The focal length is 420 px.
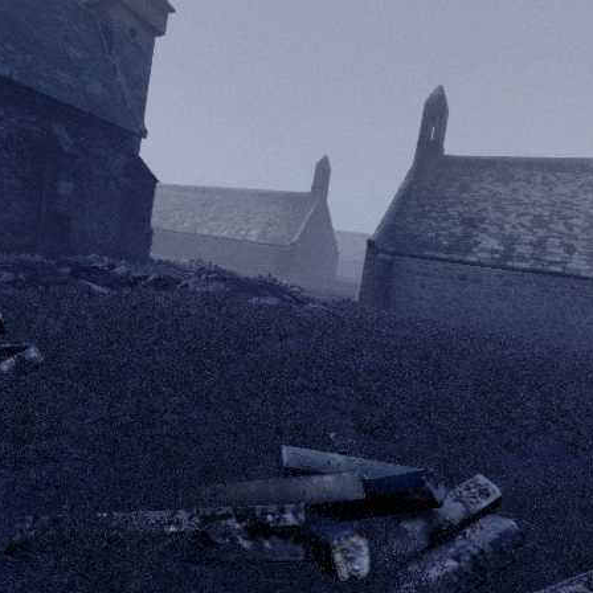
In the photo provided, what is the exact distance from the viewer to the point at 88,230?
1899 centimetres

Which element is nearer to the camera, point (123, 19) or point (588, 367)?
point (588, 367)

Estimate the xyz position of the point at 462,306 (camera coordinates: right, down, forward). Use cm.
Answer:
(718, 37, 1975)

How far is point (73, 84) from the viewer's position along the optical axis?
17427 mm

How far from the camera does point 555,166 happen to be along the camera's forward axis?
23.5 m

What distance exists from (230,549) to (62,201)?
17.7 m

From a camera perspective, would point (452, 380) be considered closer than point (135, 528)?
No

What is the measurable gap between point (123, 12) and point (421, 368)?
2387 centimetres

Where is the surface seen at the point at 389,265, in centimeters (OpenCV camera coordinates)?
(426, -152, 2055)

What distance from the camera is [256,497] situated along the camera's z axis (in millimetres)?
2674

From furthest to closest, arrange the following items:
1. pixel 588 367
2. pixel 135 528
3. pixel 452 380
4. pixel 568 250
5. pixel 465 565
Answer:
pixel 568 250, pixel 588 367, pixel 452 380, pixel 465 565, pixel 135 528

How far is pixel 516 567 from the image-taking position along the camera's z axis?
9.23ft

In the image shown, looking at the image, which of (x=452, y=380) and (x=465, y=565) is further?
(x=452, y=380)

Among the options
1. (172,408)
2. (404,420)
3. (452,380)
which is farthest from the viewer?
(452,380)

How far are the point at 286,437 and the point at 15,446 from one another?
2139mm

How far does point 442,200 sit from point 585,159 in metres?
7.55

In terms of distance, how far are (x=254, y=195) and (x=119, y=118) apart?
29.3 metres

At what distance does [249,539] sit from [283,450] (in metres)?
0.96

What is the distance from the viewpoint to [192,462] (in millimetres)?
2912

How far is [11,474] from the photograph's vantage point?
2.74m

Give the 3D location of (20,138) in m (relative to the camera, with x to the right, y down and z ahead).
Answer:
(-10.90, -6.25, 15.25)

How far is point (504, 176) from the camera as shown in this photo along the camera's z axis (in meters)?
23.4

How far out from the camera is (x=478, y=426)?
16.5 ft
